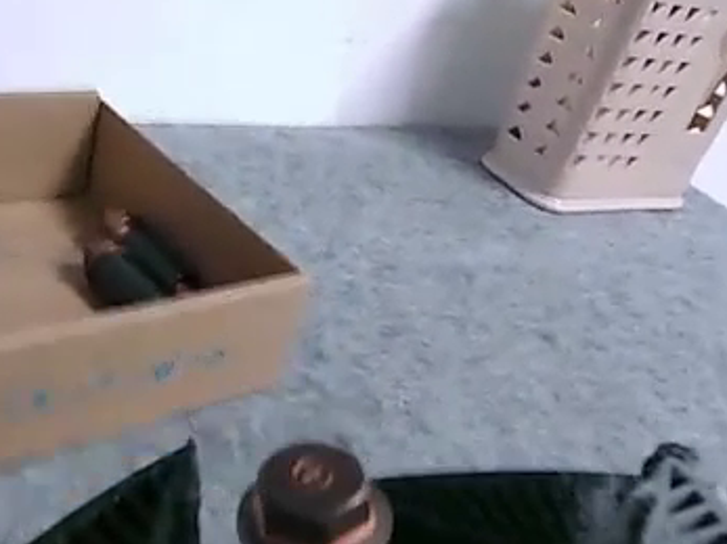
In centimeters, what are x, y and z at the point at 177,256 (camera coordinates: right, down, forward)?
(-7.3, -0.6, 36.3)

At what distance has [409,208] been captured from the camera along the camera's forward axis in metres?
0.491

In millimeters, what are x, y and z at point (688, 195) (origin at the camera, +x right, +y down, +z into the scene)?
(202, -47, 627)

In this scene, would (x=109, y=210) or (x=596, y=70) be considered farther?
(x=596, y=70)

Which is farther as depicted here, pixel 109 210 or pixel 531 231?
pixel 531 231

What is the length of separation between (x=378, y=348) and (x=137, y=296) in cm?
9.8

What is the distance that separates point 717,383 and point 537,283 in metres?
0.090

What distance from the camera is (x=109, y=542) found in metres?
0.106

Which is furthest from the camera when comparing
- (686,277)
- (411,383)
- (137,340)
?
(686,277)

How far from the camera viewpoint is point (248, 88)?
22.70 inches

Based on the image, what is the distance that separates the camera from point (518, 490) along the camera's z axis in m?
0.139

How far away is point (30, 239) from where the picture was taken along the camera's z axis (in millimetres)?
360

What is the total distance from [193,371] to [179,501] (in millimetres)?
209

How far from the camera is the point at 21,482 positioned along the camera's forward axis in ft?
0.859

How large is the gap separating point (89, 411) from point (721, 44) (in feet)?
1.606

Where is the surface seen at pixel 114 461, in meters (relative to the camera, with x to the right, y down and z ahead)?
(-0.076, 0.058, 0.281)

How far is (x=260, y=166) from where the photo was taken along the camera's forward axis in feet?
1.565

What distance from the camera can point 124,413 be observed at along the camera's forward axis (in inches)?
11.87

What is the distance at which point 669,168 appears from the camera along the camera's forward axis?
638 millimetres

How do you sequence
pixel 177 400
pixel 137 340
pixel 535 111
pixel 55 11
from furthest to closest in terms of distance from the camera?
pixel 535 111
pixel 55 11
pixel 177 400
pixel 137 340

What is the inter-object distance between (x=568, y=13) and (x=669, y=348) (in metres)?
0.218

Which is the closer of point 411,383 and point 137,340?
point 137,340

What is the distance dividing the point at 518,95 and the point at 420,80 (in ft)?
0.288
